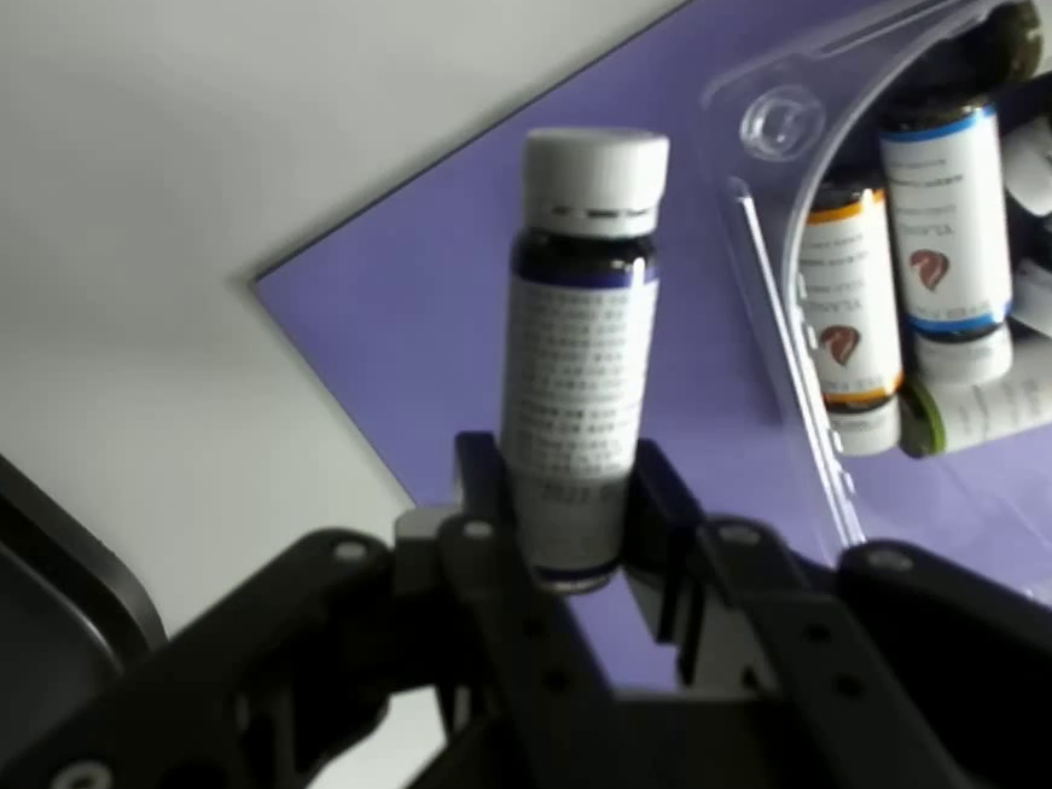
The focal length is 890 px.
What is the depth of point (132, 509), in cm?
28.5
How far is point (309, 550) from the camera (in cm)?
11.9
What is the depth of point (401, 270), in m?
0.247
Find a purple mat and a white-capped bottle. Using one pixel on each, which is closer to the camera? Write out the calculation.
Purple mat: at (407, 318), depth ≈ 25.4 cm
White-capped bottle: at (583, 354), depth ≈ 14.9 cm
Depths: 14.9 < 25.4
Closer to the camera: white-capped bottle
